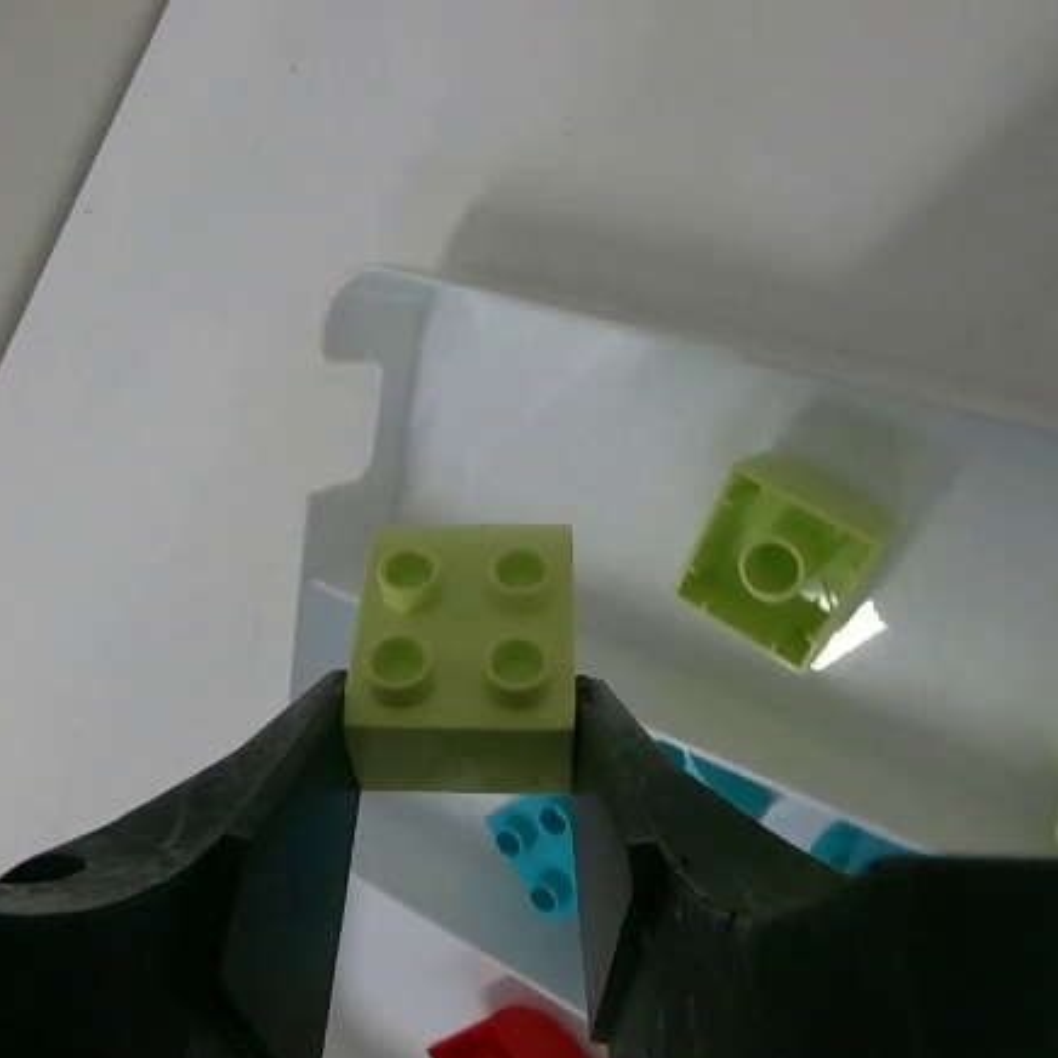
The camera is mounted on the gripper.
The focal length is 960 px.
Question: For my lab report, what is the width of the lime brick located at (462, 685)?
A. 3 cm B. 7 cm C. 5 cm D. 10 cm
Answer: A

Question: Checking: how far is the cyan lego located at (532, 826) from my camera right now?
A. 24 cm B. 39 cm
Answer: A

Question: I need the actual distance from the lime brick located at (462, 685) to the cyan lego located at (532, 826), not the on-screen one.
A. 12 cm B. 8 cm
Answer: A

